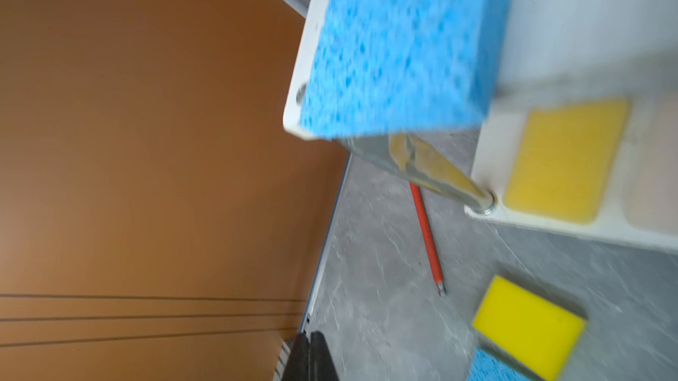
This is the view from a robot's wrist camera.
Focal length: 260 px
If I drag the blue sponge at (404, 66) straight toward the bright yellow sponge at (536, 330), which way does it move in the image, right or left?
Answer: right
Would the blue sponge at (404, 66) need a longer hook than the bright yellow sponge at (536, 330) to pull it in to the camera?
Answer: no
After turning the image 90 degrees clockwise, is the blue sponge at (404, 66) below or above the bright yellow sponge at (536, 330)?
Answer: above
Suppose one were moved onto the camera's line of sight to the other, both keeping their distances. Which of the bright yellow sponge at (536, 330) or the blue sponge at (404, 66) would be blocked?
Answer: the bright yellow sponge
